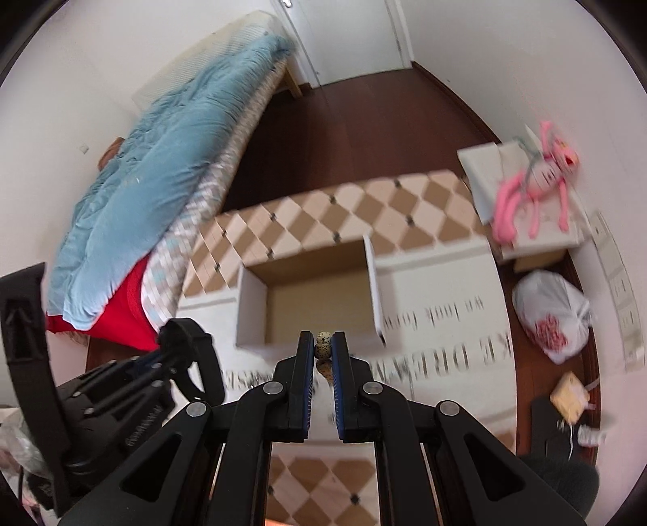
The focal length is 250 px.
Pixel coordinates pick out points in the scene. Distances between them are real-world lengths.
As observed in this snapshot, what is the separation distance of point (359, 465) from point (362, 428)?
0.872ft

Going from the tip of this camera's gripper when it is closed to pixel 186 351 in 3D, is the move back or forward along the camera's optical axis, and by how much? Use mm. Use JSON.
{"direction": "forward", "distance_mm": 41}

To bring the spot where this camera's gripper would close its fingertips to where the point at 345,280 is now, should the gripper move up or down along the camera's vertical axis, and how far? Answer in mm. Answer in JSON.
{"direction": "up", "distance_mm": 29}

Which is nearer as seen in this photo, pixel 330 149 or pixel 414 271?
pixel 414 271

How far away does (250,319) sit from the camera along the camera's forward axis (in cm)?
33.8

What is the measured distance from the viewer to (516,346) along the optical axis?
0.58 m

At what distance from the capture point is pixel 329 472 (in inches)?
9.78

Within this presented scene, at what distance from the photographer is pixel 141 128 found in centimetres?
130.3

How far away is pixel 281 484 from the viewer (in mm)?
254

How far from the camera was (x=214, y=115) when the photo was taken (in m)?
0.65

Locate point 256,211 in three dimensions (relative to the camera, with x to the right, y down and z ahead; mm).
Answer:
(-139, -137, 507)

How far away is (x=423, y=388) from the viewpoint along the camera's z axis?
265 millimetres

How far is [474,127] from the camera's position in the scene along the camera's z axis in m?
1.03

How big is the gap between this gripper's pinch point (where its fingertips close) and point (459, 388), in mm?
230

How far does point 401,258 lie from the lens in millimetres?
352

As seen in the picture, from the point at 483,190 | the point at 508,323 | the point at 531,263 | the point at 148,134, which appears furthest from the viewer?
the point at 148,134

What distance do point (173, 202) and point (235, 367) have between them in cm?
46.1

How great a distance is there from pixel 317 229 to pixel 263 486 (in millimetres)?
407

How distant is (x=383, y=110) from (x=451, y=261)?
4.815 ft

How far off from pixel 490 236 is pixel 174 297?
0.87 meters

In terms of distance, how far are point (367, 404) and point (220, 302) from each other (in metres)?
0.41

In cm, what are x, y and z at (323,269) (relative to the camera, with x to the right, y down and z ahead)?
(0.3, -0.8, 36.9)

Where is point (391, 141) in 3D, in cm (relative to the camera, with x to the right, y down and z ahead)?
(37.2, -71.3, 115.7)

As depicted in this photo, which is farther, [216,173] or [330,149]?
[330,149]

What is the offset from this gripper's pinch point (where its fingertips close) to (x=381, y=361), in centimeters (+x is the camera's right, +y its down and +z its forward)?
(7.5, 7.3, 17.0)

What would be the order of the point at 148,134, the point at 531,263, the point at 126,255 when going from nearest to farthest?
the point at 126,255 → the point at 531,263 → the point at 148,134

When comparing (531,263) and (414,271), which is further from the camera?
(531,263)
